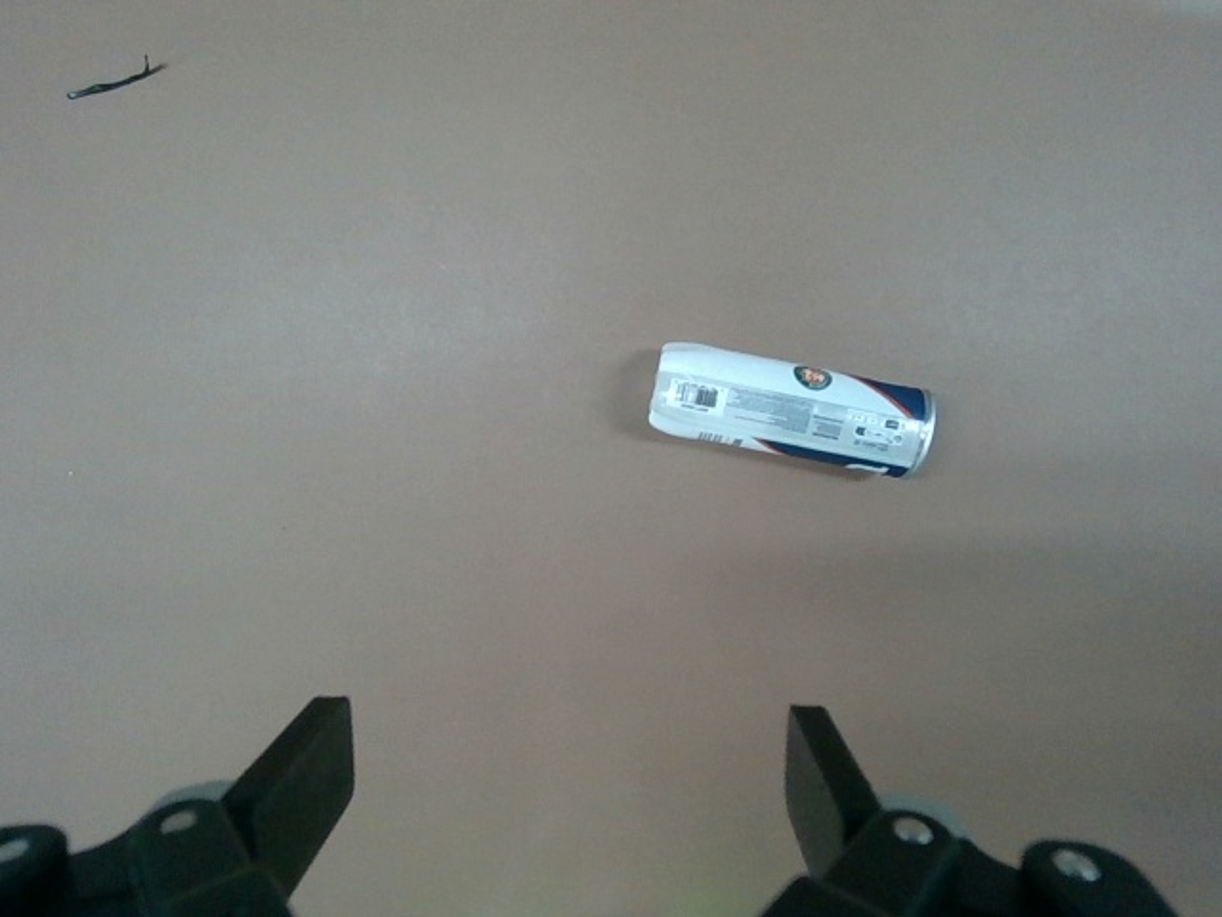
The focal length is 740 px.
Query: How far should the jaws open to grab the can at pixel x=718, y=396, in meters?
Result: About 0.071 meters across.
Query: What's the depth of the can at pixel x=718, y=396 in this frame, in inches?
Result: It's roughly 22.1 inches from the lens.
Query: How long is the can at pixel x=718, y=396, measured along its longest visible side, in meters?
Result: About 0.214 meters, I think.
